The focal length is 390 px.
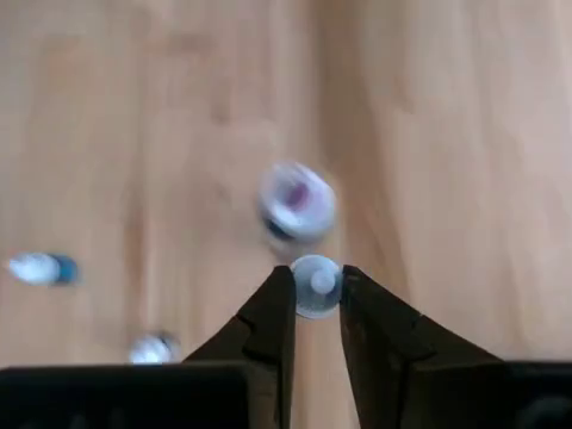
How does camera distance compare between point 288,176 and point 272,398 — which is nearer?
point 272,398

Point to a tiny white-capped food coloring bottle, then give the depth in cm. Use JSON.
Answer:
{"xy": [314, 286], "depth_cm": 10.8}

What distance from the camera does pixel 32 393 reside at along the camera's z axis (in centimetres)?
3.5

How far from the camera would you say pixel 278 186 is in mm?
168

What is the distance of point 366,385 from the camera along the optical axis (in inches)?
3.08

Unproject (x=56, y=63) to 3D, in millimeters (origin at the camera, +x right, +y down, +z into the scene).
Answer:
(-169, -111, 280)

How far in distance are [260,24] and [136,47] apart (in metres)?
0.094

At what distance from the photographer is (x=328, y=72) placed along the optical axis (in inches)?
11.27

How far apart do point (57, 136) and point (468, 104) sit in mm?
298

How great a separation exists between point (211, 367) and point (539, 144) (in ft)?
1.039

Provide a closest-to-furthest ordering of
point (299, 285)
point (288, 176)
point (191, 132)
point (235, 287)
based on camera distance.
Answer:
point (299, 285), point (288, 176), point (235, 287), point (191, 132)

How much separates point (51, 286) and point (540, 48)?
39.3cm

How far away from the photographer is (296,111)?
27.9 centimetres

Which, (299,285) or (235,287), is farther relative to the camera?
(235,287)

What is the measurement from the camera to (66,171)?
26.4 cm

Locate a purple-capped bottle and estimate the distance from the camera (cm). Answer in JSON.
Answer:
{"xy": [297, 199], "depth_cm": 16.4}

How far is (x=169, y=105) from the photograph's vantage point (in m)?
0.277

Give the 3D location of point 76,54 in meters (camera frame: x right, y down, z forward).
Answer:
(-0.155, -0.119, 0.282)

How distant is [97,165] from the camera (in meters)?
0.266
